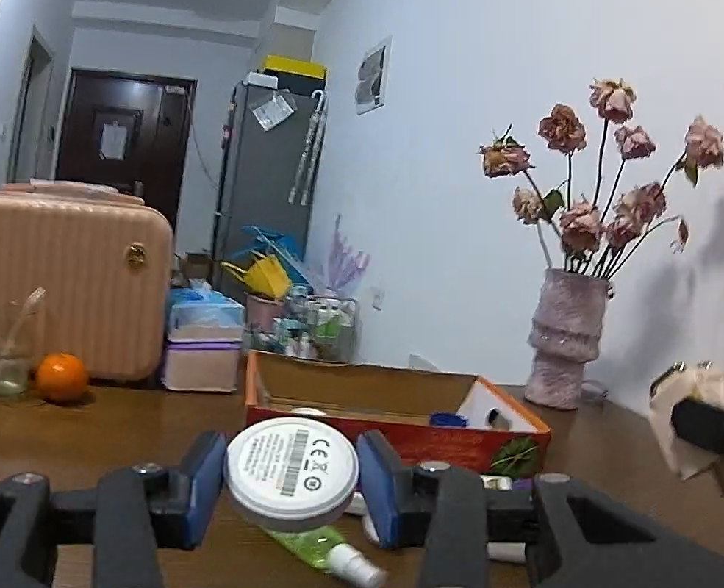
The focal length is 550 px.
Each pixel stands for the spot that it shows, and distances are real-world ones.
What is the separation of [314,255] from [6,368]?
2.693 metres

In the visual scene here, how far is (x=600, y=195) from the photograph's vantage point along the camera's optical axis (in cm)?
114.0

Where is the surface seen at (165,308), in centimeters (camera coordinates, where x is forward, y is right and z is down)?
(69.1, -25.8, 1.8)

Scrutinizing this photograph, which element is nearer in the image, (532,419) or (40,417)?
(40,417)

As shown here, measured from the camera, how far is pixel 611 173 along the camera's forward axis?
111.3 cm

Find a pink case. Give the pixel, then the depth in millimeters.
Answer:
(62, 283), 615 millimeters

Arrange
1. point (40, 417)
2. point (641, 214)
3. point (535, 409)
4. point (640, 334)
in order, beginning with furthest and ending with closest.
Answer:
point (640, 334)
point (535, 409)
point (641, 214)
point (40, 417)

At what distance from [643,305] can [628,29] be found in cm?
62.7

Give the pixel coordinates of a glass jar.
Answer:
[3,349]

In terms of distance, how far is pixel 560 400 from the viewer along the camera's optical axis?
924 mm

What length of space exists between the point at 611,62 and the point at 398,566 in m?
1.182

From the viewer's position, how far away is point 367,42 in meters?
2.690

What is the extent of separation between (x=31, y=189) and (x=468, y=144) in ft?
4.557

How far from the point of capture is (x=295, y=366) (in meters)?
0.732

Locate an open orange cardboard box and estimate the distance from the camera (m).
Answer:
(510, 408), 0.667 m

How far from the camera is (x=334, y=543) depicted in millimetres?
375

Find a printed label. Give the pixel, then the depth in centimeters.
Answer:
(292, 459), 14.1 centimeters

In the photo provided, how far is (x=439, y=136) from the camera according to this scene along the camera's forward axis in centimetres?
192.3

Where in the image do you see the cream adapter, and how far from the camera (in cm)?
(672, 417), 19.5 cm

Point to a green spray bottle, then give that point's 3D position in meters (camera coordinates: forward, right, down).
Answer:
(326, 551), at (0.370, -0.022, 0.188)

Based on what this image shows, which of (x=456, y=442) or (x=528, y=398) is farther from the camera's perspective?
(x=528, y=398)

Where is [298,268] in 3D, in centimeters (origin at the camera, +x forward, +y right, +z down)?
(287.6, -33.5, -13.4)

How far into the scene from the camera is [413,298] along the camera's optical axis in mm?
2007
